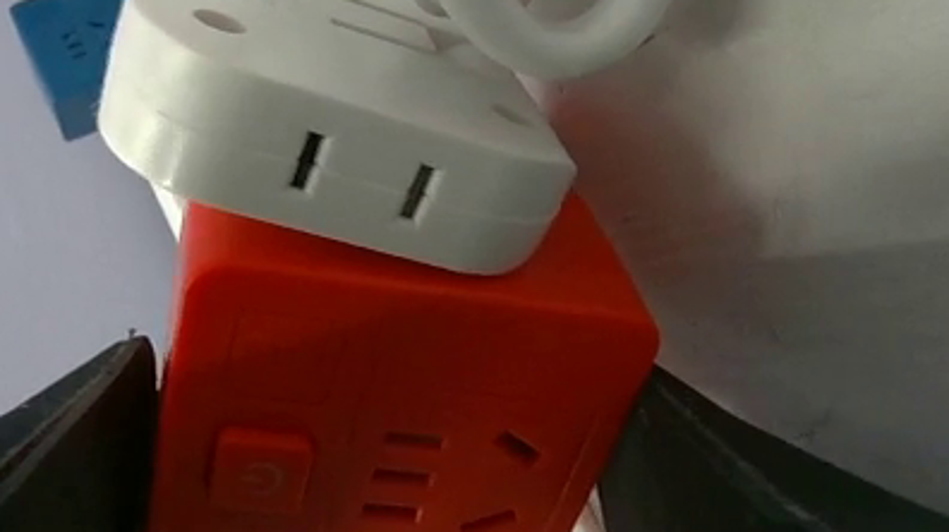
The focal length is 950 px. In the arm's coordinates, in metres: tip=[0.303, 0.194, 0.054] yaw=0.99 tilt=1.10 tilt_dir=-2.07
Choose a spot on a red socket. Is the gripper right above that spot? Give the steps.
Red socket: at (389, 430)
Where the gripper would land: (607, 260)
Error right in the picture ≈ 0.021 m (as if seen from straight overhead; perspective puts the point's pixel left of the landing spot)
Error up in the picture ≈ 0.023 m (as if seen from straight overhead; perspective puts the point's pixel below the landing spot)
Picture right, in the arm's axes = (cos(yaw), sin(yaw)) = (cos(0.99), sin(0.99)) = (0.549, 0.836)
Picture up, in the arm's axes = (-sin(yaw), cos(yaw)) = (-0.836, 0.549)
Move = error right × picture right + error up × picture up = 0.021 × (0.549, 0.836) + 0.023 × (-0.836, 0.549) = (-0.008, 0.030) m
New position = tip + move = (0.303, 0.194) + (-0.008, 0.030) = (0.295, 0.224) m
Length of the move = √((-0.008)² + 0.030²) = 0.031 m
Lined up (within 0.02 m)? 0.031 ≥ 0.02, so no
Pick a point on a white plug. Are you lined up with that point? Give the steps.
White plug: at (319, 118)
Where the gripper would land: (607, 260)
Error right in the picture ≈ 0.002 m
Error up in the picture ≈ 0.061 m
Picture right, in the arm's axes = (cos(yaw), sin(yaw)) = (cos(0.99), sin(0.99)) = (0.549, 0.836)
Picture up, in the arm's axes = (-sin(yaw), cos(yaw)) = (-0.836, 0.549)
Move = error right × picture right + error up × picture up = 0.002 × (0.549, 0.836) + 0.061 × (-0.836, 0.549) = (-0.050, 0.035) m
New position = tip + move = (0.303, 0.194) + (-0.050, 0.035) = (0.253, 0.229) m
Length of the move = √((-0.050)² + 0.035²) = 0.061 m
Lined up (within 0.02 m)? 0.061 ≥ 0.02, so no
